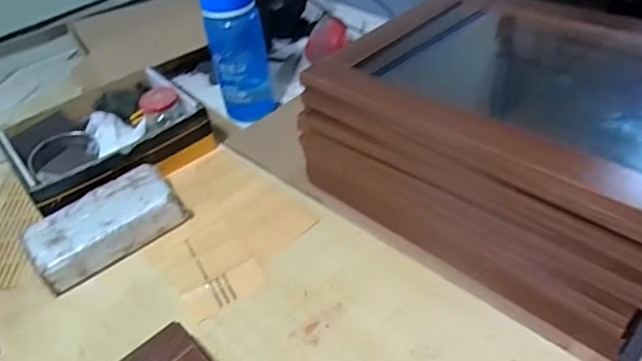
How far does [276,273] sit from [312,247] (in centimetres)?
6.2

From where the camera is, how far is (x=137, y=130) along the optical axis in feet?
2.819

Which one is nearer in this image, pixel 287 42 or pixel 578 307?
pixel 578 307

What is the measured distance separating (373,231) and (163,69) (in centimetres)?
70.8

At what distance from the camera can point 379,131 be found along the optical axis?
61.5cm

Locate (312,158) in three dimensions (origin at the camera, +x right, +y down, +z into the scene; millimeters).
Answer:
(-14, -34, 774)

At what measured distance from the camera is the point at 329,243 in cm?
69.9

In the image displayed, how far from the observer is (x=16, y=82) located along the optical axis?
1227 mm

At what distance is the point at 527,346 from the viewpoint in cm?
55.4

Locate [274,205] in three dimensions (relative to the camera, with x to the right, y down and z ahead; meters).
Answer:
(-0.073, 0.039, 0.778)

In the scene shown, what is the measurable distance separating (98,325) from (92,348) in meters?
0.030

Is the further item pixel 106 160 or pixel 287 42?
pixel 287 42

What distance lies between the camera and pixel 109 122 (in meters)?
0.837

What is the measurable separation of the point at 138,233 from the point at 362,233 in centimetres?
32.2

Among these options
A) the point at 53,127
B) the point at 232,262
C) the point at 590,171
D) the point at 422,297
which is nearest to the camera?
the point at 590,171

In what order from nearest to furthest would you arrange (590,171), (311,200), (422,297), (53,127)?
(590,171) → (422,297) → (311,200) → (53,127)

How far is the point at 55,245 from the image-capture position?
0.677m

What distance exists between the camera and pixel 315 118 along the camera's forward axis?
0.705m

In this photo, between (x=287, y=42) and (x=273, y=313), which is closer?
(x=273, y=313)

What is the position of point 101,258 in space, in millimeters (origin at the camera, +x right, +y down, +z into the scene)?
(-310, 110, 697)

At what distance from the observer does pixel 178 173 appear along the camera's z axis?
0.842 meters

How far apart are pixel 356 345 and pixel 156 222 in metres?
0.336

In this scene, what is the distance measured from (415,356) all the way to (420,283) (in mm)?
94
